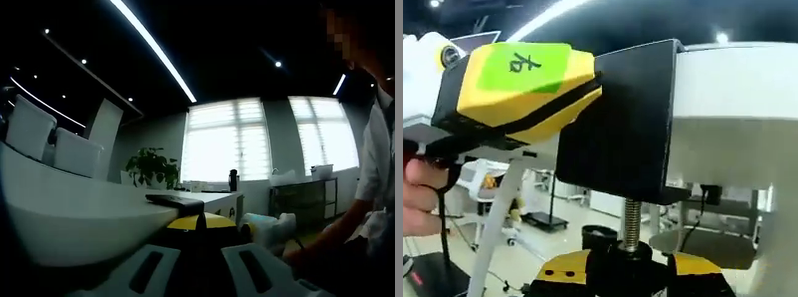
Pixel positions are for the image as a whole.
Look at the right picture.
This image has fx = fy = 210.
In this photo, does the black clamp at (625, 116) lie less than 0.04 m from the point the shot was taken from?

no

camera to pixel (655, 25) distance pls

2.67 m

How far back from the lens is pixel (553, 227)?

1.98 m

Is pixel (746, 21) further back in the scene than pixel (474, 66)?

yes

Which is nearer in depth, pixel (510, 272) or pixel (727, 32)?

pixel (510, 272)

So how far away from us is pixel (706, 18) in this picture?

2.20 m

